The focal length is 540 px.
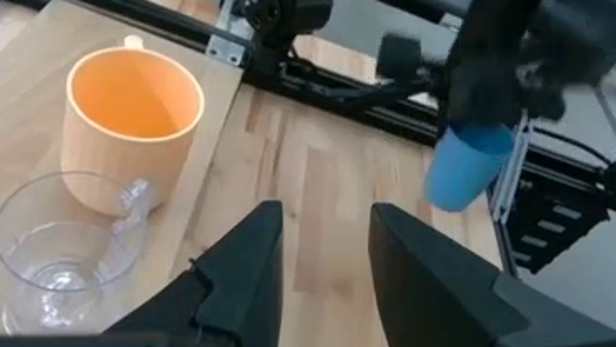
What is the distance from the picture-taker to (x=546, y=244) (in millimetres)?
940

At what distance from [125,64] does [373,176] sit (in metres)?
0.437

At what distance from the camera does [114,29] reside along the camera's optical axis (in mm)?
498

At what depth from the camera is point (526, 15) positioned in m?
0.454

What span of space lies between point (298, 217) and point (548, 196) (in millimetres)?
451

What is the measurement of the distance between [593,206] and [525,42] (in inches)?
20.38

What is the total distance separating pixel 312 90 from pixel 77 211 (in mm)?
513

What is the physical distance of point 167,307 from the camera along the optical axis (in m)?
0.065

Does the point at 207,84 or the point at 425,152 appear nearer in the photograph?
the point at 207,84

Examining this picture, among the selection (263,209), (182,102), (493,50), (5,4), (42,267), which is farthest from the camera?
(5,4)

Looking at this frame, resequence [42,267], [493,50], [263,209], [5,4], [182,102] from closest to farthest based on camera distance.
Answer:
[263,209] < [42,267] < [182,102] < [493,50] < [5,4]

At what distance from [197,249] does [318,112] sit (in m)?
0.303

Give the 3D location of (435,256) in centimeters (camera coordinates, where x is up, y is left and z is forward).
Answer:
(-1.2, -1.9, 8.2)

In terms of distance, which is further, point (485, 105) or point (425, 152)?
point (425, 152)

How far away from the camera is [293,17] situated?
656 mm

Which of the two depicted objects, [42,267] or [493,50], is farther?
[493,50]

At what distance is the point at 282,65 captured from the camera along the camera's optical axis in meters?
0.757

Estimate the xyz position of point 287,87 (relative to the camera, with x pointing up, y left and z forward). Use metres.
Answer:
(0.121, 0.030, 0.755)

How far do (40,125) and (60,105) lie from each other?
0.026 m

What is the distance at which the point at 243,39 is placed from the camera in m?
0.765

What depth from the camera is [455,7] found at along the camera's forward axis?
3.282 ft

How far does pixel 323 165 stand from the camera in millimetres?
705

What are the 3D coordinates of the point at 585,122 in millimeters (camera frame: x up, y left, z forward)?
(262, -1403, 2790)
